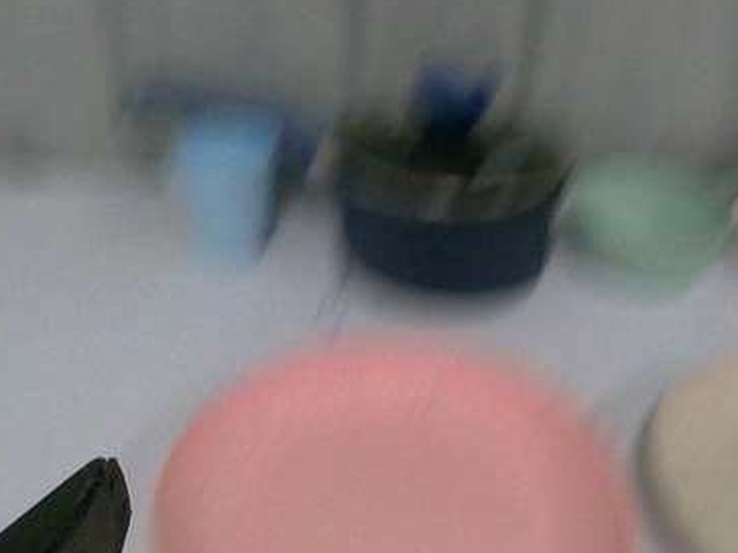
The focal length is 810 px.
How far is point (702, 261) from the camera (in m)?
0.53
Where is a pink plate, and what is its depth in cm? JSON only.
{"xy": [395, 527], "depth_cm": 36.4}
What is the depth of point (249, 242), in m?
0.54
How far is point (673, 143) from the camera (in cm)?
58.8
